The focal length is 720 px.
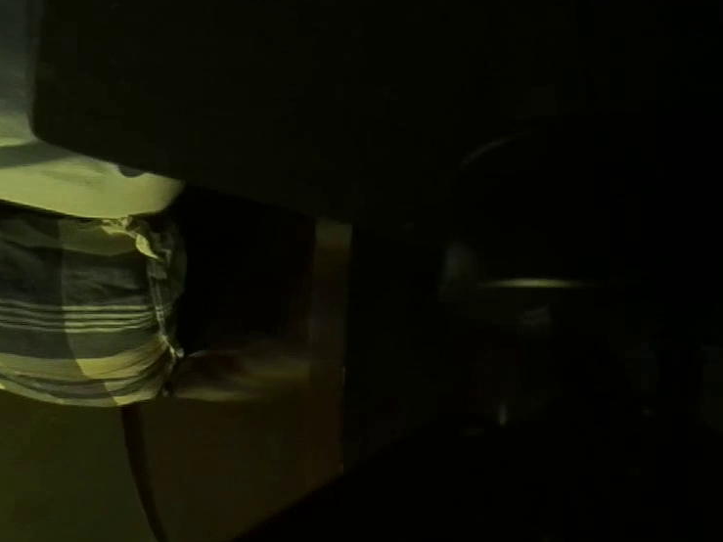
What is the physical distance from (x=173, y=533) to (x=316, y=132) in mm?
1487

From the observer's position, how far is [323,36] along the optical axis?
117mm

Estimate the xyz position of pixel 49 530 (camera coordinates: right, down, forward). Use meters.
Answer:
(-1.068, 0.901, 2.589)

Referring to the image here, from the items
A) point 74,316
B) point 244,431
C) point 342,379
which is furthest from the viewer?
point 244,431

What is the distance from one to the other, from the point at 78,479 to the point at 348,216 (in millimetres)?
2682

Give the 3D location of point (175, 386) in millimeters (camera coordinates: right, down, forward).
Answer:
(-285, 181, 1147)

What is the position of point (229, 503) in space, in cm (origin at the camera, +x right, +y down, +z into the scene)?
(-21.7, 38.8, 121.7)

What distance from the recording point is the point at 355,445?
39.0 cm

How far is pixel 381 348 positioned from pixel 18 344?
0.457 metres

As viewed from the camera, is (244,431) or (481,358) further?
(244,431)

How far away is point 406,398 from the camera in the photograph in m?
0.395

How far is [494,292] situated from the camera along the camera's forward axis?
0.142 meters

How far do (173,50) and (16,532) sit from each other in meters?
2.825

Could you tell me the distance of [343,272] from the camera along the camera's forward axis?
15.54 inches

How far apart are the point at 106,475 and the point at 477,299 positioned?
2.776m

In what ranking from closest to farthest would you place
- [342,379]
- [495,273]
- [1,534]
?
[495,273]
[342,379]
[1,534]

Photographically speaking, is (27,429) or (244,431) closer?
(244,431)

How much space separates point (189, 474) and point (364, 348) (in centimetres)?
108.6

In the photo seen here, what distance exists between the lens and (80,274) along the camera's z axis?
0.657 metres

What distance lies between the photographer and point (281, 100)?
0.487 feet

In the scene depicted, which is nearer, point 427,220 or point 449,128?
point 449,128

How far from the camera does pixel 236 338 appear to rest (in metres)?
0.859

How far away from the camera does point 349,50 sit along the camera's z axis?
4.72 inches
